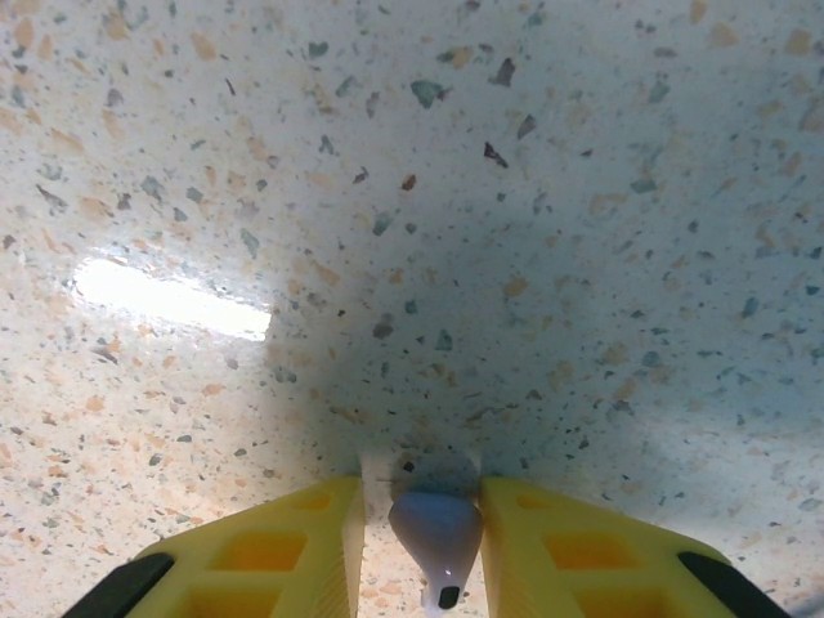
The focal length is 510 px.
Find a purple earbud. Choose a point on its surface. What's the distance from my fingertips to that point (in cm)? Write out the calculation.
Where the fingertips would meet: pixel (421, 501), depth ≈ 9.3 cm
Purple earbud: pixel (434, 529), depth ≈ 8.4 cm
Forward = object depth - fingertip depth = 8.4 - 9.3 = -0.9 cm
Right of the fingertips ≈ 0.2 cm
Down from the fingertips ≈ 0.1 cm
Total distance = √(forward² + right² + down²) = √((-0.9)² + 0.2² + 0.1²) = 0.9 cm
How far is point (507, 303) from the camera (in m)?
0.08
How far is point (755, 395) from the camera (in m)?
0.08
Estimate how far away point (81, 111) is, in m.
0.07
